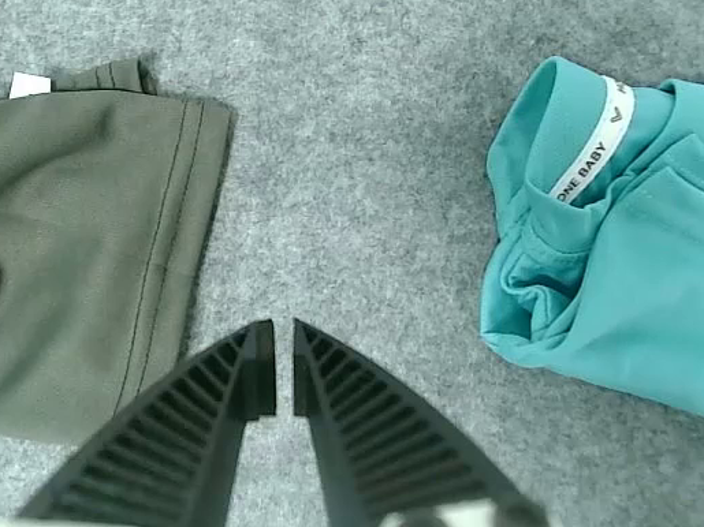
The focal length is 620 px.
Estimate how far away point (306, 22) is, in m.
0.246
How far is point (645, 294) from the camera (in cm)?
20.6
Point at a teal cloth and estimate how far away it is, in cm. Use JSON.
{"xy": [615, 290], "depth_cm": 20.4}
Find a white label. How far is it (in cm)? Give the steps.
Pixel: (615, 119)
Endpoints: (569, 203), (623, 85)
Size in the image = √((623 − 569)² + (203 − 85)²) = 130 px
True size ≈ 4.4 cm
Depth = focal length × true size / size in the image = 620 × 4.4 / 130 = 21.0 cm
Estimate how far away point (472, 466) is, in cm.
8.7
